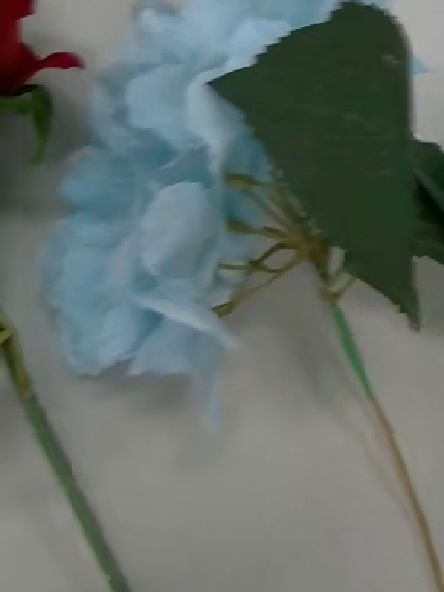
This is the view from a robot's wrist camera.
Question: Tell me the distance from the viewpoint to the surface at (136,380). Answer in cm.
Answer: 21.7 centimetres

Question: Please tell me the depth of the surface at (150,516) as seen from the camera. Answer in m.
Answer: 0.213 metres

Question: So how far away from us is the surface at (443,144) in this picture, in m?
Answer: 0.286 metres

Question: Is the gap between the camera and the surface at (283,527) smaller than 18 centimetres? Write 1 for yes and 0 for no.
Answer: 0

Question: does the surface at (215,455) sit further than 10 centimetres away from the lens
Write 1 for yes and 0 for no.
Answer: 1

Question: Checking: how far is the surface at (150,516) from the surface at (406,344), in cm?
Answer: 13.5 centimetres

